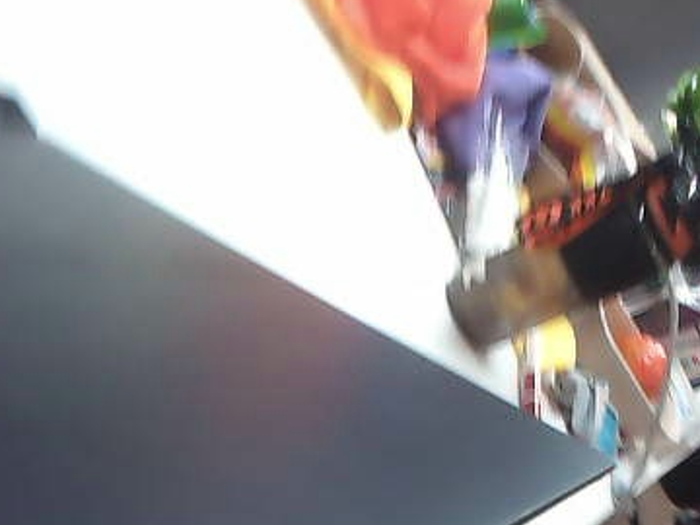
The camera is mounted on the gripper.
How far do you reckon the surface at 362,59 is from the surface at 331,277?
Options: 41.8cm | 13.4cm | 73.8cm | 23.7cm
23.7cm

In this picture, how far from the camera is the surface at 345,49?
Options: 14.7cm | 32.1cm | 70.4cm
70.4cm

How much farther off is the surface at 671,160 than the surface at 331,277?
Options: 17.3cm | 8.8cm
8.8cm

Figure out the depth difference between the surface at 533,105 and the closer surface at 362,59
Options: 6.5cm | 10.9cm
10.9cm

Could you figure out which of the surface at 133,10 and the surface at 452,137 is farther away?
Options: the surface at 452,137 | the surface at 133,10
the surface at 452,137

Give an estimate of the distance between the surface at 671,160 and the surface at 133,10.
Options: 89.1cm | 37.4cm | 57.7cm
37.4cm

